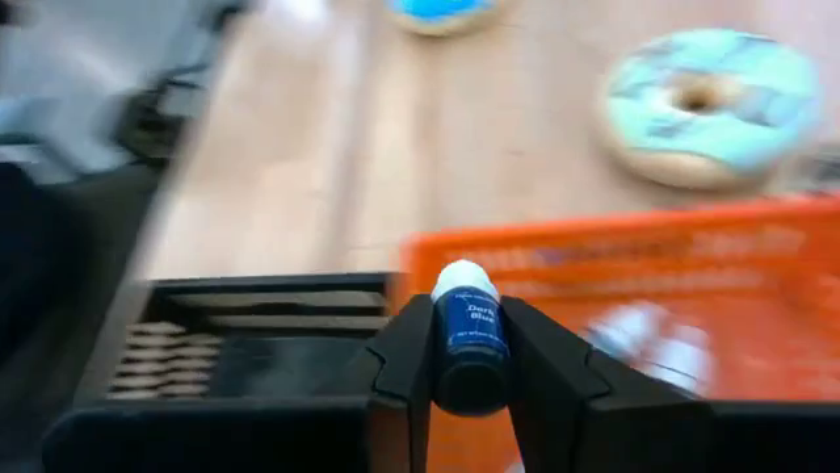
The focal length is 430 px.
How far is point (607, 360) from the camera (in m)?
0.07
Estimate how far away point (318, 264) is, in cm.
25.8
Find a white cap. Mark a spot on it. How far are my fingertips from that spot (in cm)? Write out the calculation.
Where the fingertips would meet: pixel (464, 313), depth: about 10.9 cm
White cap: pixel (465, 279), depth: about 10.5 cm
Ahead = object depth - fingertip depth = 10.5 - 10.9 = -0.4 cm
Right of the fingertips: about 0.0 cm
Down from the fingertips: about -0.9 cm
Straight-line distance = sqrt(ahead^2 + right^2 + down^2) = sqrt((-0.4)^2 + 0.0^2 + (-0.9)^2) = 1.0 cm
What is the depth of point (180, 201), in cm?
33.4
